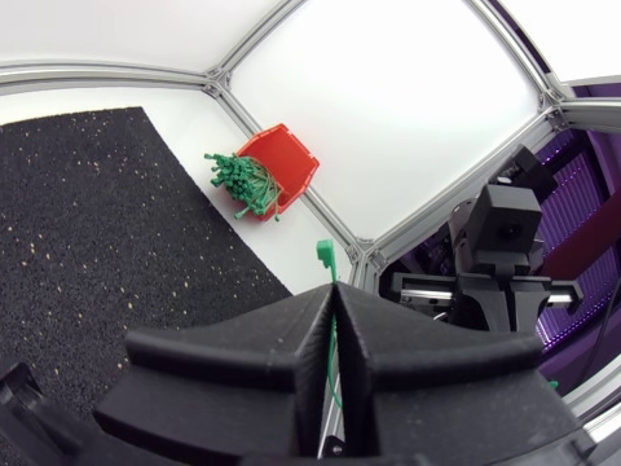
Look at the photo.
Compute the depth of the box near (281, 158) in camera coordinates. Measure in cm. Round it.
71
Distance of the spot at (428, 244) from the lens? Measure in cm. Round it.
185
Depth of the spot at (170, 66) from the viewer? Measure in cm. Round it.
60
